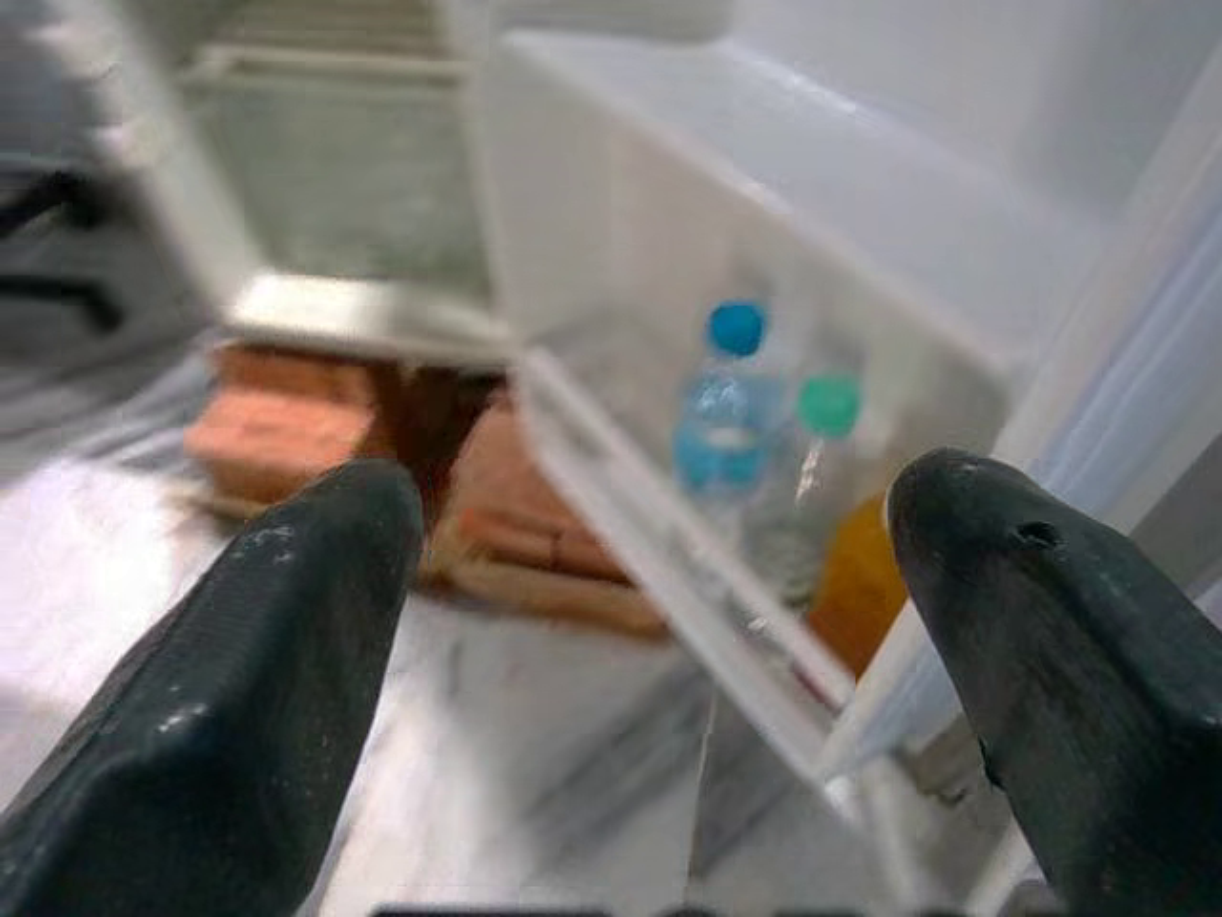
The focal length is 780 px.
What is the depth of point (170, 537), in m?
0.933
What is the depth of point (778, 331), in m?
0.405
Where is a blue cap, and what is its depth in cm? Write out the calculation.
Location: (736, 323)
Edge pixels: (707, 328), (764, 328)
Apparent size = 764 − 707 = 57 px
Physical size ≈ 3.0 cm
Distance from the camera = focal length × physical size ÷ apparent size = 780 × 3.0 ÷ 57 = 41.1 cm
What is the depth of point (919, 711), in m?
0.395
